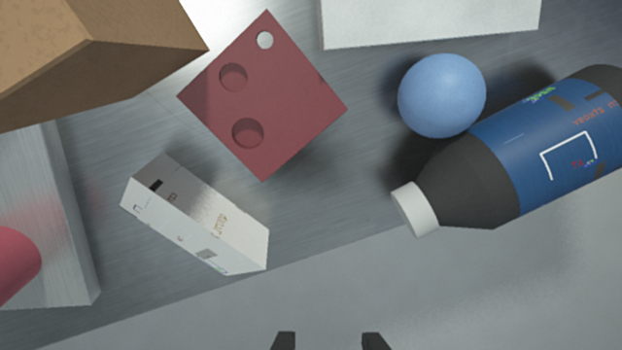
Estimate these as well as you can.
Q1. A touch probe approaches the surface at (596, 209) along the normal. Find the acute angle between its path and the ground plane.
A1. 90°

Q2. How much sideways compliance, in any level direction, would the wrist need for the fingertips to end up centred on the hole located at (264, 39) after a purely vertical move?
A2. 12 cm

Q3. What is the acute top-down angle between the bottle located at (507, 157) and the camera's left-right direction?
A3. 28°

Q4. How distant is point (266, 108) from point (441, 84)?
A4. 9 cm

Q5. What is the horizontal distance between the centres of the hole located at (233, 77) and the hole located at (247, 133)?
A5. 3 cm

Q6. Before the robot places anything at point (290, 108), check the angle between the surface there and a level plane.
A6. 0°

